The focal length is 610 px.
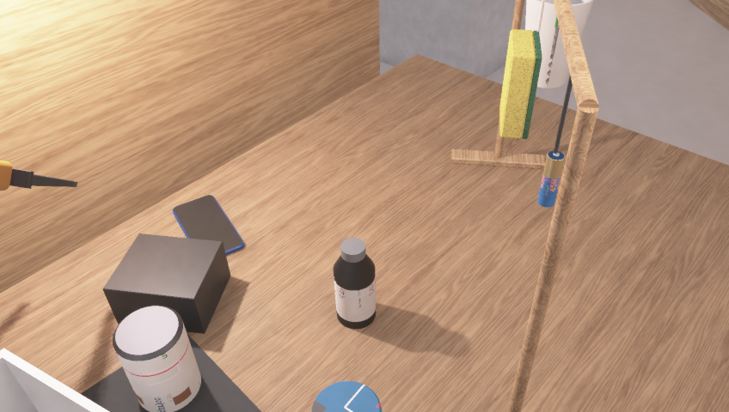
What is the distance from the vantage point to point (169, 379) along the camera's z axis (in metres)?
0.664

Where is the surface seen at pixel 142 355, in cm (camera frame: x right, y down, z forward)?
(-23.0, 15.5, 63.1)

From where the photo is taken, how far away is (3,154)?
0.900 m

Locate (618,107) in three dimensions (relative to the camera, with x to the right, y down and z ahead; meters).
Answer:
(1.131, -0.438, 2.714)

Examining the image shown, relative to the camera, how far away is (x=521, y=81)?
24.82 inches

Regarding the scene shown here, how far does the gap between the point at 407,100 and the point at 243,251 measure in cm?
50.5

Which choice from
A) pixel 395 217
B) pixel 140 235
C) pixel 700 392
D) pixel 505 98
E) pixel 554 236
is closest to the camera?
pixel 554 236

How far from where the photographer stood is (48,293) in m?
0.852

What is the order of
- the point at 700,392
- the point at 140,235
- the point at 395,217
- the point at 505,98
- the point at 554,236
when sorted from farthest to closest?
the point at 395,217, the point at 140,235, the point at 700,392, the point at 505,98, the point at 554,236

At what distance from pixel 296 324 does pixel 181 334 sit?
0.179 meters

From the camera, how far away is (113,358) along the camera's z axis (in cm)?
76.5

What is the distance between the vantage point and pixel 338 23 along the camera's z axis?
132.9 centimetres

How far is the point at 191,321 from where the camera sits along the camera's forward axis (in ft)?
2.549

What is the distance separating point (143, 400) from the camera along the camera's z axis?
68.4 centimetres

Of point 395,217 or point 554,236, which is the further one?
point 395,217

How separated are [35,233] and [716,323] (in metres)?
1.016

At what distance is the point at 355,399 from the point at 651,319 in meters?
0.448

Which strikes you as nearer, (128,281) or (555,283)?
(128,281)

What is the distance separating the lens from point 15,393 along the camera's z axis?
0.586 m

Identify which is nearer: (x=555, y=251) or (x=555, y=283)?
(x=555, y=251)

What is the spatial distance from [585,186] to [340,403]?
63.2 centimetres

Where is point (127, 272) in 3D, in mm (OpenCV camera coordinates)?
(-305, 86, 784)

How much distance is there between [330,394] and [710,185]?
770mm
